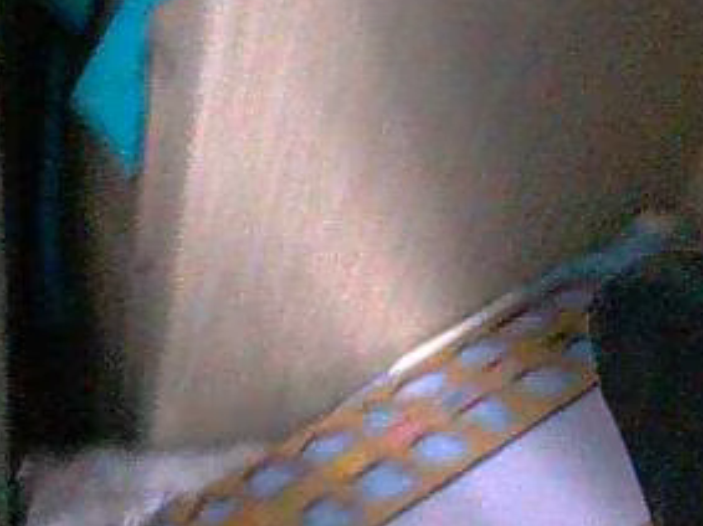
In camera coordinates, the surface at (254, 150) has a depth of 46 centimetres.
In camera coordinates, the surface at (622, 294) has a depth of 10 centimetres.
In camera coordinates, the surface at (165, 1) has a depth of 41 centimetres.
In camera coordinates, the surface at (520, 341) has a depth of 57 centimetres.
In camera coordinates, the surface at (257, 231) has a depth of 49 centimetres.
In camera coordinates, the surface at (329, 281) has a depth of 55 centimetres.
